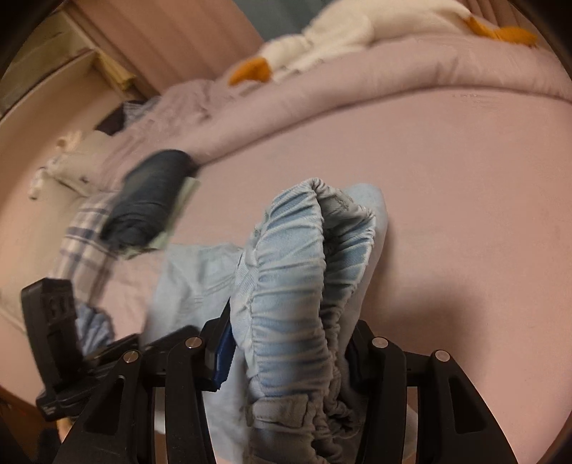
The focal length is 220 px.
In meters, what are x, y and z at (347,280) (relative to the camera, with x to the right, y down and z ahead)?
(0.026, 0.015, 0.090)

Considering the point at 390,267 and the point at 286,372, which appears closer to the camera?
the point at 286,372

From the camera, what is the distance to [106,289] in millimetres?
458

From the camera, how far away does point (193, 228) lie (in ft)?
1.12

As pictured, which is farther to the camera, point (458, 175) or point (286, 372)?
point (458, 175)

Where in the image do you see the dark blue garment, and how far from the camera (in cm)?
(150,199), 35.9 cm

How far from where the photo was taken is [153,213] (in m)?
0.36

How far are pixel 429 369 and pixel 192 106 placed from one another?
3.575 ft

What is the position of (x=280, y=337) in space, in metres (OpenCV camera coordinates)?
(-0.002, 0.030, 0.067)

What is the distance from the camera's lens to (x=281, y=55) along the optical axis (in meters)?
0.44

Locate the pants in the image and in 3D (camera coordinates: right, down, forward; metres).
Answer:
(293, 271), at (0.002, 0.009, 0.071)

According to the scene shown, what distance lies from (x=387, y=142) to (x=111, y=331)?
1.849 feet

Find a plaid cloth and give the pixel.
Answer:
[82,235]

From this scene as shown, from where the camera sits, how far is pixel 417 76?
22.9 centimetres

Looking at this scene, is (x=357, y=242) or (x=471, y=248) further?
(x=471, y=248)

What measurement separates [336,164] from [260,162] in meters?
0.15

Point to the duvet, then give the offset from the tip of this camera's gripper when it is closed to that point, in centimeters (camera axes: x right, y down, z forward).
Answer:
[393,78], offset (17.1, -30.4, 11.9)

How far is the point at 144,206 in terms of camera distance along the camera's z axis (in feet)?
1.16

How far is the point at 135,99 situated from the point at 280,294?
1761mm

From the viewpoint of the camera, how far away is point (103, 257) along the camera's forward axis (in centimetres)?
47.8

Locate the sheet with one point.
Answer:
(464,213)

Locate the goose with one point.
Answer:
[340,32]

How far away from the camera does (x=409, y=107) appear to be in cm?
23.4
